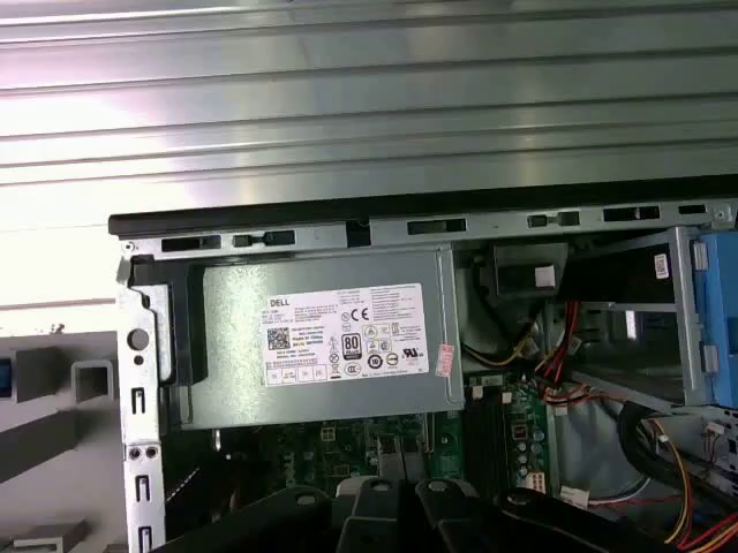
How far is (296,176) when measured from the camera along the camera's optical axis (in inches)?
14.94

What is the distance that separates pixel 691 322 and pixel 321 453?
0.848 feet

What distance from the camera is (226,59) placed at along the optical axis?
38.3cm

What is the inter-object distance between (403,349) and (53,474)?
1.059 ft

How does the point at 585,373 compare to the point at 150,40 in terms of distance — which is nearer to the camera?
the point at 585,373

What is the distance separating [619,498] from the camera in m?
0.365

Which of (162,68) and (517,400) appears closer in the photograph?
(517,400)

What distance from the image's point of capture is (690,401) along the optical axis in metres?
0.214

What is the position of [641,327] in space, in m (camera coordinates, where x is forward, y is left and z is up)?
(0.364, -0.220, -0.037)

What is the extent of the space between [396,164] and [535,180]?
0.389 ft

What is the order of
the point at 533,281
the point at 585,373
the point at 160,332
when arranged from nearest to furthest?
the point at 160,332 → the point at 533,281 → the point at 585,373

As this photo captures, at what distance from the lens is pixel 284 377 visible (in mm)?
214

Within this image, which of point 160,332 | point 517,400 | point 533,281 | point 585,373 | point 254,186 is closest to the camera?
point 160,332

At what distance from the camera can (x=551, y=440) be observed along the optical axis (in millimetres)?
361

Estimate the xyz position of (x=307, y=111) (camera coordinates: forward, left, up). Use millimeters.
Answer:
(382, 52, 144)

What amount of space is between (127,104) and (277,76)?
0.420 ft

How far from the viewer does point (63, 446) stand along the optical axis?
1.138ft

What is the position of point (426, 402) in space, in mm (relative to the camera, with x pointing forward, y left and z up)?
(215, -27, -57)

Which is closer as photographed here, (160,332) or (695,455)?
(160,332)

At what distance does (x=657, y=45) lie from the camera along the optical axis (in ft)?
1.276

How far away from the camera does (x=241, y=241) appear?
0.676 ft

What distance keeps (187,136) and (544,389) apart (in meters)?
0.348

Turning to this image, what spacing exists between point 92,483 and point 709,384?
16.57 inches
